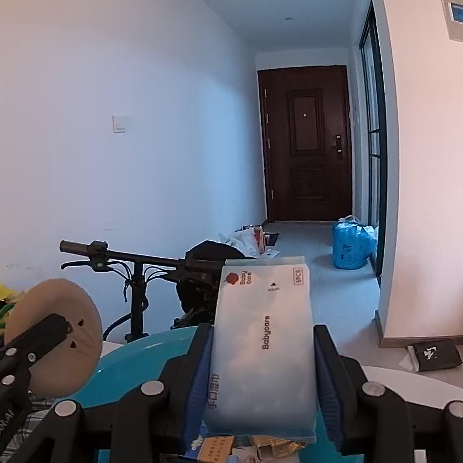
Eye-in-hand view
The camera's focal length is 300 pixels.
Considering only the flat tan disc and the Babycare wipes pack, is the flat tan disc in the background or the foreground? the background
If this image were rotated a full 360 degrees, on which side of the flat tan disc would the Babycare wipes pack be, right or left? right
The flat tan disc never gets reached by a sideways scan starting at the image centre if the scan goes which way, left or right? right
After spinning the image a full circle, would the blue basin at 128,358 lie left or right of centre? left
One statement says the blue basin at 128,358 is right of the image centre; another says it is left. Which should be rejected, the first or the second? the first
